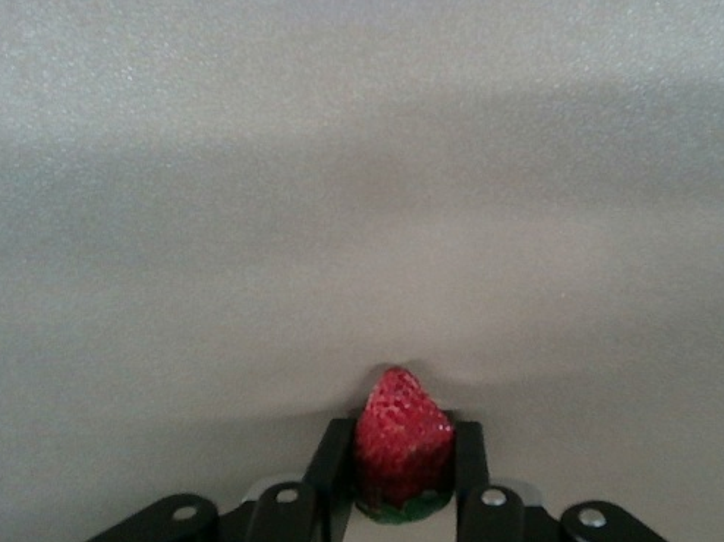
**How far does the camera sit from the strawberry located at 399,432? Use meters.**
roughly 0.139 meters

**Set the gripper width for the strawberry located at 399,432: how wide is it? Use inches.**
roughly 1.0 inches

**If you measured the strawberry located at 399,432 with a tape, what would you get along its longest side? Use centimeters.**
roughly 3.8 centimeters

